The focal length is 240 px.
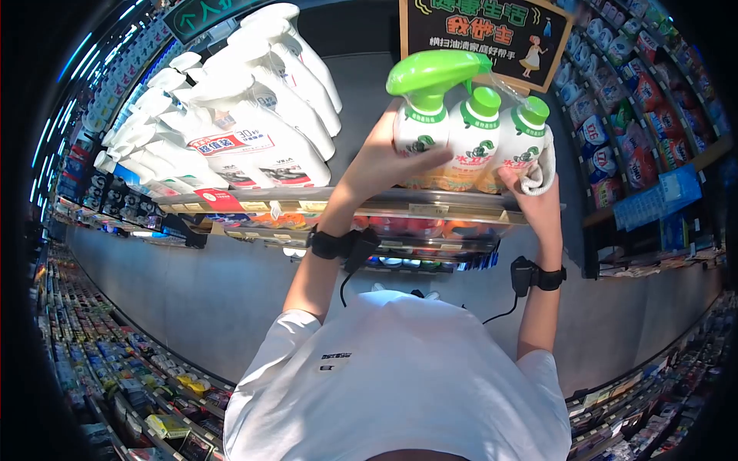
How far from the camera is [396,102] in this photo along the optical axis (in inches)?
9.93

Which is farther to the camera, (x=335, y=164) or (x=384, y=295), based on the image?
(x=384, y=295)

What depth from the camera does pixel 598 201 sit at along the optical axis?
1.252 metres

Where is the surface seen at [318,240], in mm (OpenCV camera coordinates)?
(-89, 6, 306)

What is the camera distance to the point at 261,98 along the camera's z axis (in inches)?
8.92

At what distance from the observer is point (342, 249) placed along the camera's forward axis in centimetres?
32.0

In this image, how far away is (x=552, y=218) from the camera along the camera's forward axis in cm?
27.4

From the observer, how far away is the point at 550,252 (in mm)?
290

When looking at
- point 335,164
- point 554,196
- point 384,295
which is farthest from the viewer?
point 384,295

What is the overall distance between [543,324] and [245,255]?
77.34 inches

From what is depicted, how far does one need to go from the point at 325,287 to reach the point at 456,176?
251 mm

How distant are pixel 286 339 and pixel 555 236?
0.409 meters

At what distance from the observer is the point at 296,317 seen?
12.72 inches

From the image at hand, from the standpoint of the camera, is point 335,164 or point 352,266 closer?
point 352,266

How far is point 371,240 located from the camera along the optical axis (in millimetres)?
324

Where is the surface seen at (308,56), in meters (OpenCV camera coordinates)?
(-0.115, -0.270, 0.265)

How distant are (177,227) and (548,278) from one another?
7.205 ft

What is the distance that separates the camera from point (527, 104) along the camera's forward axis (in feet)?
0.580

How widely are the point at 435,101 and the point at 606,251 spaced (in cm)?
190.6

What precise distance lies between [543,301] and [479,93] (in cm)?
34.2

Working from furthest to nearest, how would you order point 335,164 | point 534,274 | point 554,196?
point 335,164 > point 534,274 > point 554,196

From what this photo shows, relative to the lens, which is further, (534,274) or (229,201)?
(229,201)

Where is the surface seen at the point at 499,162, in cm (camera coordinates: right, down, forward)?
(14.4, -9.3, 26.2)
